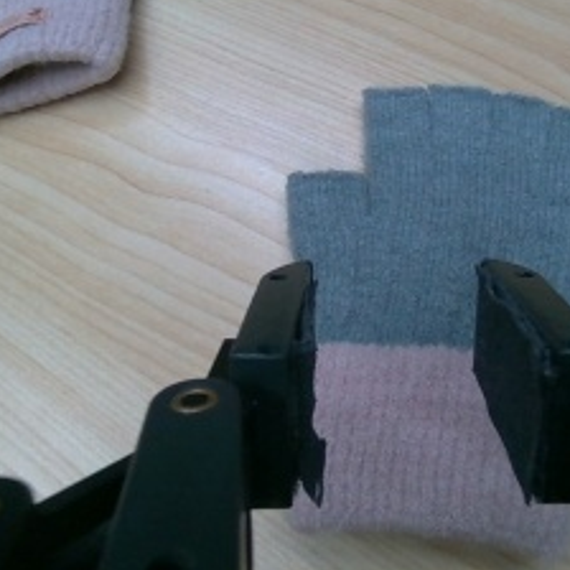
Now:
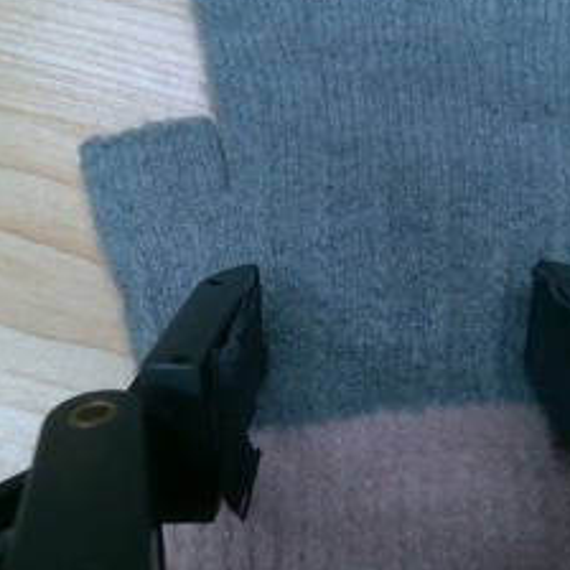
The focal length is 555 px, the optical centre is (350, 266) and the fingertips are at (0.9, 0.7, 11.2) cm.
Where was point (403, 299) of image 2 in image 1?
[464, 285]
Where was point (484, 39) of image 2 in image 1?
[534, 156]
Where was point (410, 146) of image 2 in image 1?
[481, 207]
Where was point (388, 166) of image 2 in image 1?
[465, 215]
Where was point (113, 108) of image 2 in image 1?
[305, 159]
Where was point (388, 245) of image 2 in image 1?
[460, 256]
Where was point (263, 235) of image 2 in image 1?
[387, 242]
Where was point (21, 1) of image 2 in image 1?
[263, 93]
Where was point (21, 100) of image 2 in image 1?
[252, 147]
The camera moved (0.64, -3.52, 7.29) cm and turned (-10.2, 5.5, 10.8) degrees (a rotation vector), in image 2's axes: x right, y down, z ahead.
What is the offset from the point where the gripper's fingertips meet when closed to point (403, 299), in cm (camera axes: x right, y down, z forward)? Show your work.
Same point in image 1: (464, 285)
Lens distortion: small
With the camera's turn undone = (464, 285) rotated by (10.2, -5.5, -10.8) degrees = (403, 170)
Disparity in y = 170 − 299 = -129 px
Pixels from centre = 170 − 266 = -96 px
Depth = (focal length × move down − pixels from centre × move ahead) / disparity = (555 × (-3.52) − (-96) × 7.29) / (-129) = (-1953.6 − (-699.84)) / (-129) = -1253.76 / (-129) = 9.7 cm
Right of the camera = (x − centre x) × depth / focal length = (403 − 350) × 9.7 / 555 = 0.9 cm
Down from the camera = (y − centre y) × depth / focal length = (299 − 266) × 9.7 / 555 = 0.6 cm
From the fingertips = (right, down, depth) − fingertips = (0.9, 0.6, 9.7) − (0.9, 0.7, 11.2) = (0.0, -0.1, -1.5) cm
Between the fingers? yes
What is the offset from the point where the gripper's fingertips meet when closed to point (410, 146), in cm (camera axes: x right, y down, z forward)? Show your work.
Same point in image 1: (481, 207)
Lens distortion: small
With the camera's turn undone = (481, 207) rotated by (10.2, -5.5, -10.8) degrees = (407, 87)
Disparity in y = 87 − 146 = -59 px
Pixels from centre = 87 − 266 = -179 px
Depth = (focal length × move down − pixels from centre × move ahead) / disparity = (555 × (-3.52) − (-179) × 7.29) / (-59) = (-1953.6 − (-1304.91)) / (-59) = -648.69 / (-59) = 11.0 cm
Right of the camera = (x − centre x) × depth / focal length = (410 − 350) × 11.0 / 555 = 1.2 cm
Down from the camera = (y − centre y) × depth / focal length = (146 − 266) × 11.0 / 555 = -2.4 cm
From the fingertips = (right, down, depth) − fingertips = (1.2, -2.4, 11.0) − (0.9, 0.7, 11.2) = (0.3, -3.1, -0.2) cm
Between the fingers? no
